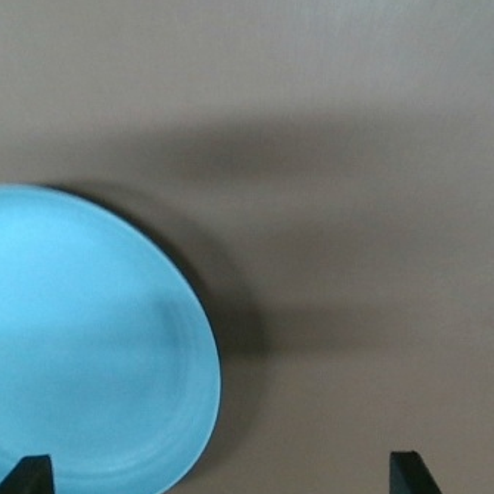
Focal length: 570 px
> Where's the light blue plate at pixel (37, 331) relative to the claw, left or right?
Left.
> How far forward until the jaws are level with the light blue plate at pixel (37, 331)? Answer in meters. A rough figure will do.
0.17 m.
